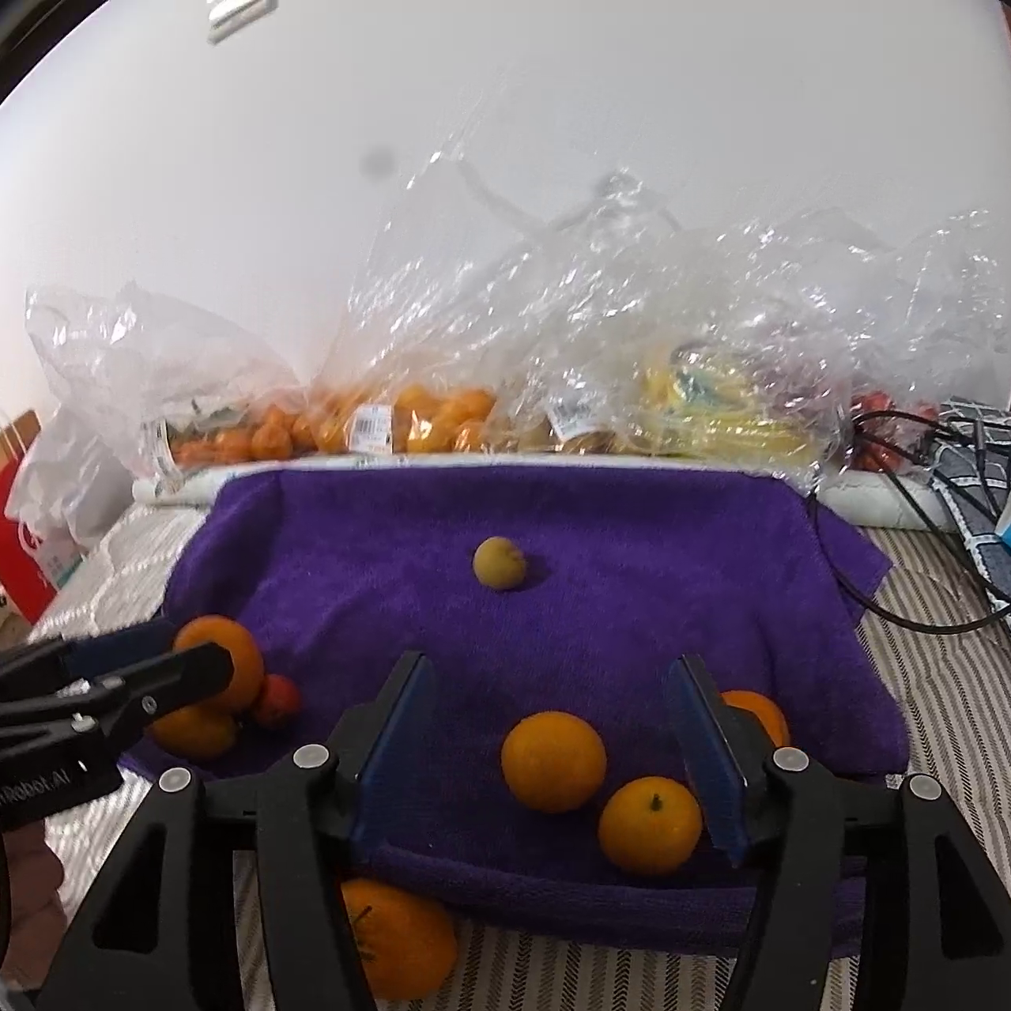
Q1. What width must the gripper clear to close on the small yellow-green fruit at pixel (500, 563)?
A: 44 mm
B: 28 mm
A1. B

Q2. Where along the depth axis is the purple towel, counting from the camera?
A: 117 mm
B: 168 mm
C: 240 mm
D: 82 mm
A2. C

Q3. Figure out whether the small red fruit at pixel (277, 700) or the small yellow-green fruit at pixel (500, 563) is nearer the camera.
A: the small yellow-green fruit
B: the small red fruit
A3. B

